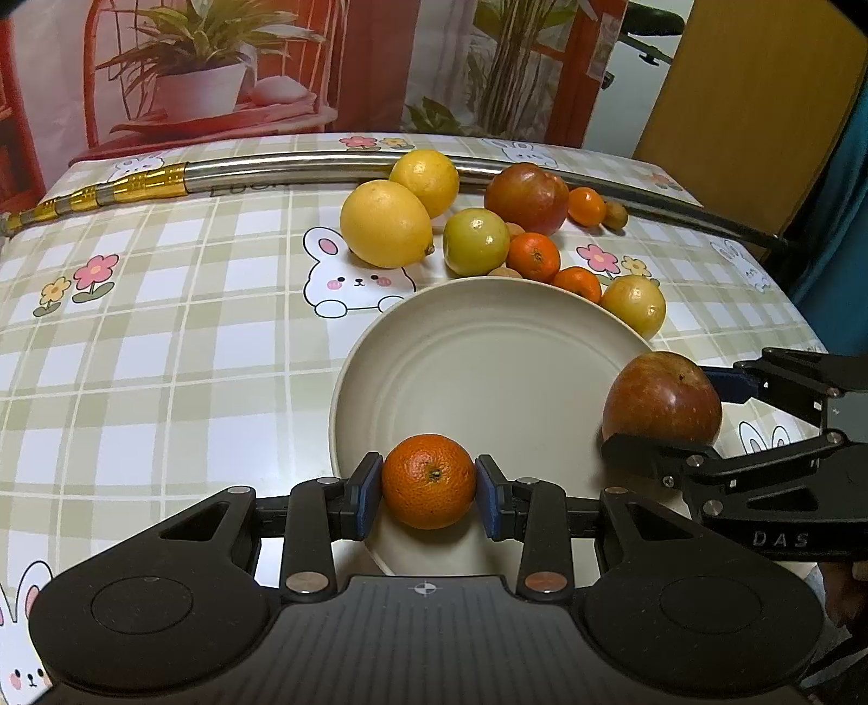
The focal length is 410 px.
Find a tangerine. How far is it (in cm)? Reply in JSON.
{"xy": [429, 475], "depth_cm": 13.7}
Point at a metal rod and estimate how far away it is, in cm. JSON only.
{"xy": [293, 167], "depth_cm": 30.7}
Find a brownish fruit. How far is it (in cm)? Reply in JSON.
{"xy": [661, 395], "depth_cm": 16.0}
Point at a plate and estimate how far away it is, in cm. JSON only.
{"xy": [508, 368], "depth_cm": 22.5}
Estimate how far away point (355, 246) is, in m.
0.245
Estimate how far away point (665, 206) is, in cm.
39.6
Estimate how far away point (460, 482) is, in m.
0.139
